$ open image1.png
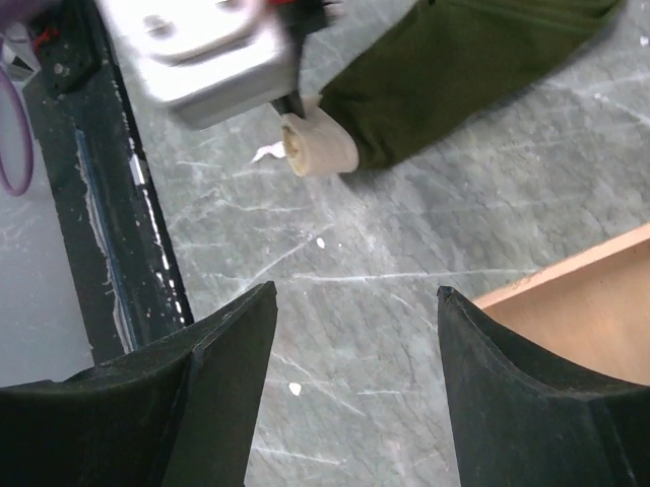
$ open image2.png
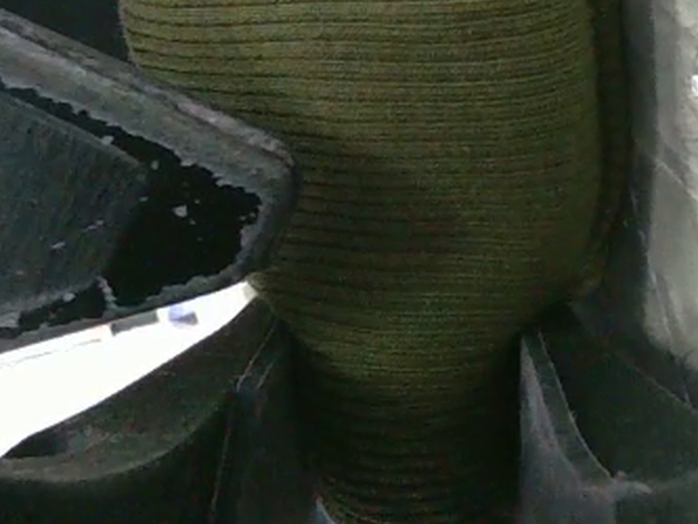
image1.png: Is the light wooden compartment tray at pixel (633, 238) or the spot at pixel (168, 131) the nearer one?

the light wooden compartment tray at pixel (633, 238)

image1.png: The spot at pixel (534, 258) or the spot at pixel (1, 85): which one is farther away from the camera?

the spot at pixel (1, 85)

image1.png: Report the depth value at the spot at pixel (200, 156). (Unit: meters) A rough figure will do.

approximately 0.38 m

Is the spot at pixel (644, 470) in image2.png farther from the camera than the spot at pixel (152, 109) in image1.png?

no

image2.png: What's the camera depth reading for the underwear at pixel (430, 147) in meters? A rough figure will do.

approximately 0.09 m

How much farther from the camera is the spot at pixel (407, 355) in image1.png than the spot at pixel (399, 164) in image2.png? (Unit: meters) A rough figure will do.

0.19 m

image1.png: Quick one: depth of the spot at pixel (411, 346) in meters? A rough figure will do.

approximately 0.28 m

